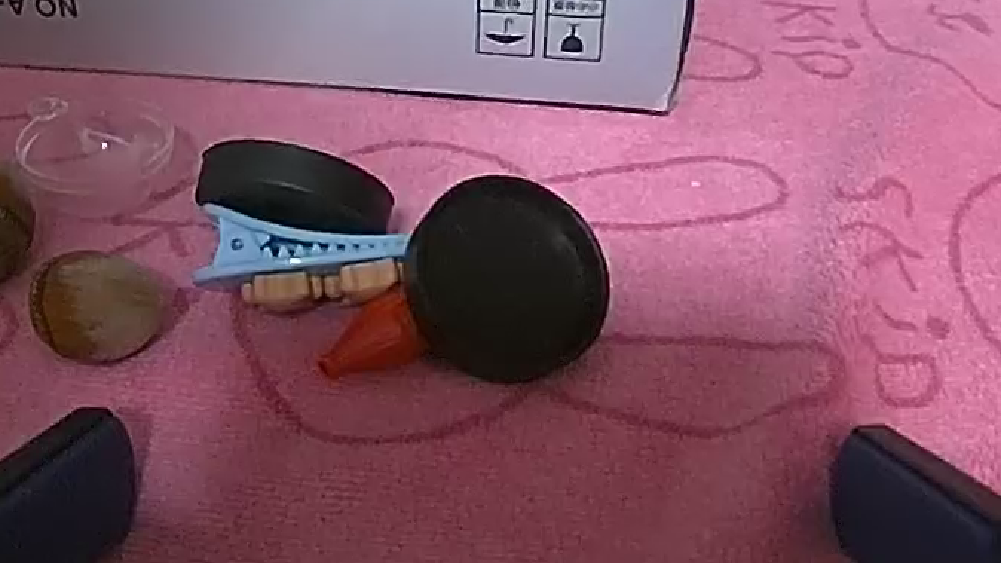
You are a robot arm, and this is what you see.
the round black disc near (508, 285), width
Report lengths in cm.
3.2 cm

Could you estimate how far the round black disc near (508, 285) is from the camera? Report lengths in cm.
17.4 cm

